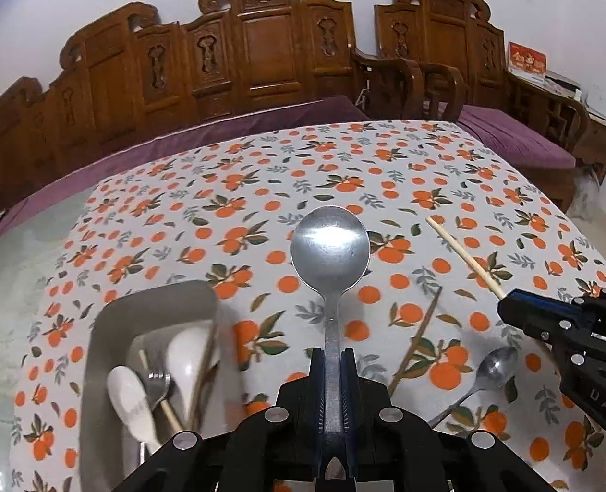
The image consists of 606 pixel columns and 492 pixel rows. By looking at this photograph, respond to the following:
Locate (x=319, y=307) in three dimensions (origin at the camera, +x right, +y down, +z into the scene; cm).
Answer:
(1.4, 5.5, 26.0)

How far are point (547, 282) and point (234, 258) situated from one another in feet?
1.180

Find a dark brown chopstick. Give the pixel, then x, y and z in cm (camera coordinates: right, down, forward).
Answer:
[418, 336], at (9.6, 7.5, 22.6)

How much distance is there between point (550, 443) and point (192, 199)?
51.8 cm

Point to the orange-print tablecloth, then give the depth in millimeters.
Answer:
[430, 173], 425 millimeters

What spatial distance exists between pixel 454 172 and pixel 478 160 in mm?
96

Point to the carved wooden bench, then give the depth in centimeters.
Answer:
[248, 54], 100.5 centimeters

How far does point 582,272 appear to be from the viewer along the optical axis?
0.253 metres

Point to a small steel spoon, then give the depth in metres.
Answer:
[489, 372], 0.183 metres

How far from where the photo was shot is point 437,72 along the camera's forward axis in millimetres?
684

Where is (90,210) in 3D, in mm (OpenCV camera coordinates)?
(-416, -84, 467)

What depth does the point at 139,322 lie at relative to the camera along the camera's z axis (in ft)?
0.783

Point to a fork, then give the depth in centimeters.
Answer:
[158,381], 20.6 centimeters

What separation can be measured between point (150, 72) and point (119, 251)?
3.428ft

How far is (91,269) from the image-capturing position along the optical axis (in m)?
0.338

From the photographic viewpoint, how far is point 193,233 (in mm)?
358

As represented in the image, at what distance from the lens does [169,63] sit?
967 mm

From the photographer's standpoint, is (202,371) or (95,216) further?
(95,216)

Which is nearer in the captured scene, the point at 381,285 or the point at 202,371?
the point at 202,371

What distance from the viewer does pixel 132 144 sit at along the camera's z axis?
108.8 cm

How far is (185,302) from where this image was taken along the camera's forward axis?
234 millimetres

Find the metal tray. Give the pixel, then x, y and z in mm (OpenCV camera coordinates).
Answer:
[108, 341], at (-177, 77, 213)

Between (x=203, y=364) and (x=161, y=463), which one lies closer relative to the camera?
(x=161, y=463)
